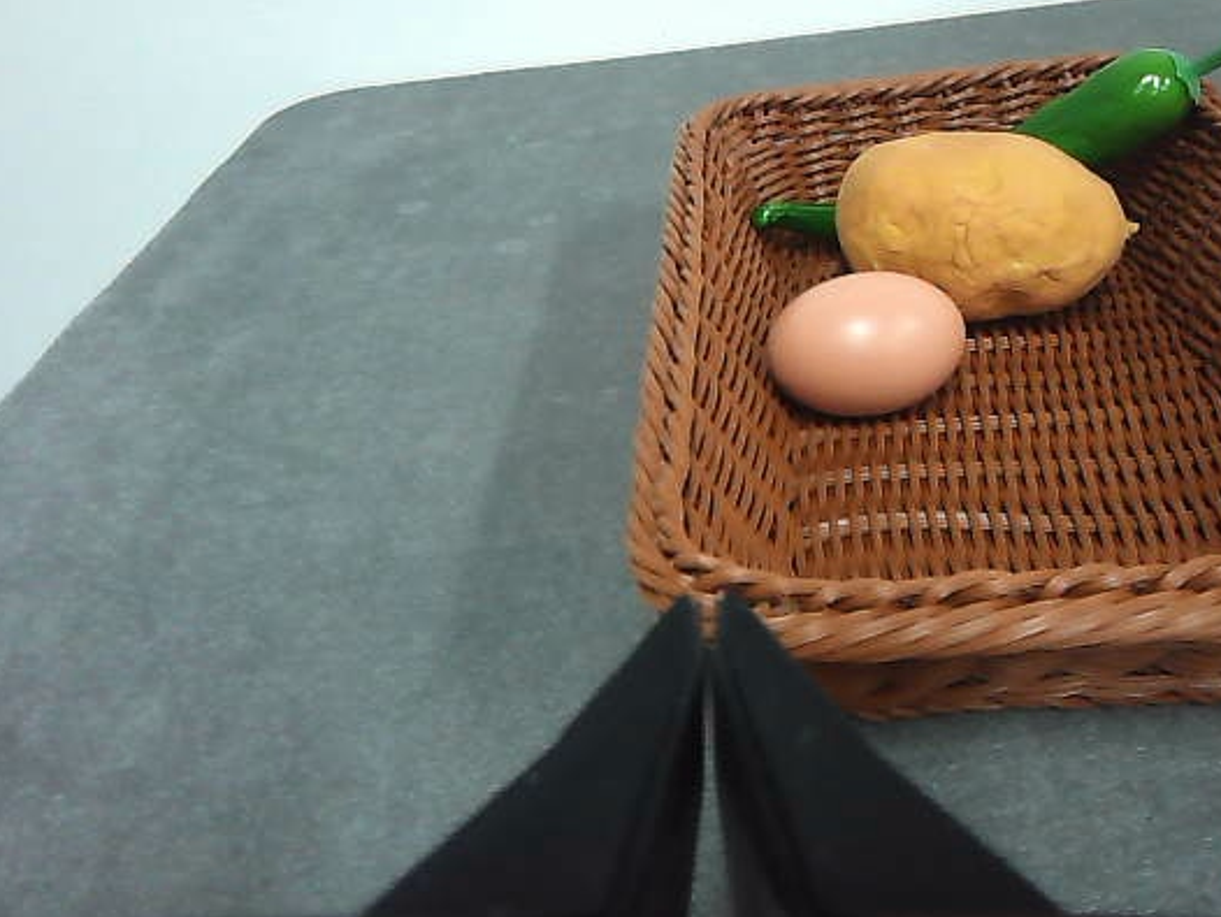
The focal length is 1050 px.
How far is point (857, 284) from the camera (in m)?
0.316
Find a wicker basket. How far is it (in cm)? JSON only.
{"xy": [718, 488], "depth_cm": 25.4}
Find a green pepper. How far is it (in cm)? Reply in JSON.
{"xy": [1124, 100], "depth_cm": 36.7}
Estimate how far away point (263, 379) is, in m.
0.408
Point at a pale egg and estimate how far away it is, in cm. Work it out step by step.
Position in the image: (864, 342)
Opposite edges: (767, 344), (966, 344)
Size in the image = 966 − 767 = 199 px
Real size ≈ 6.0 cm
Depth = focal length × real size / size in the image = 1050 × 6.0 / 199 = 31.7 cm
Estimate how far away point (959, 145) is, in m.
0.345
